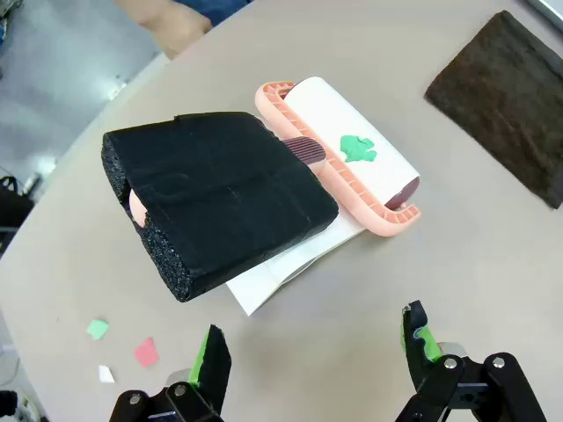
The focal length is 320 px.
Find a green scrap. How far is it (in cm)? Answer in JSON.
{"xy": [354, 147], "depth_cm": 19.1}
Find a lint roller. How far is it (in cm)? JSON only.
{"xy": [366, 175], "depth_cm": 18.6}
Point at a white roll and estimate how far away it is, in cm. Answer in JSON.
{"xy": [321, 107], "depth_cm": 20.1}
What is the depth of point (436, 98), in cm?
25.3
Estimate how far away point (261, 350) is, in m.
0.233
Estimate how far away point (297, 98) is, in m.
0.205
